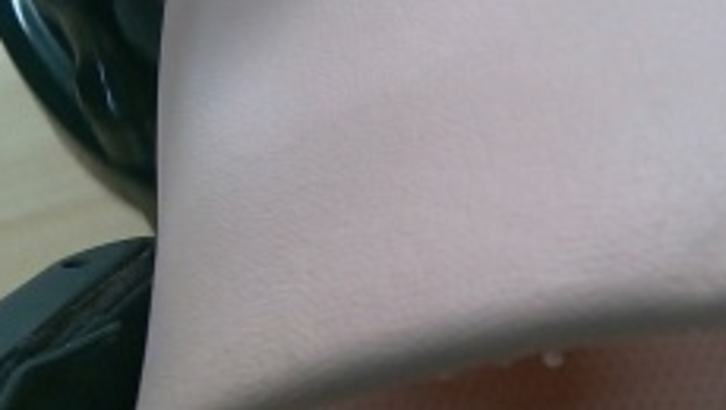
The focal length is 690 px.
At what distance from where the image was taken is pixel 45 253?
274 mm

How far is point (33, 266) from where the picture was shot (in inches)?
10.65

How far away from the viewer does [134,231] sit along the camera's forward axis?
0.278 m

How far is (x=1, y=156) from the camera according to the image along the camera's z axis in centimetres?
30.7
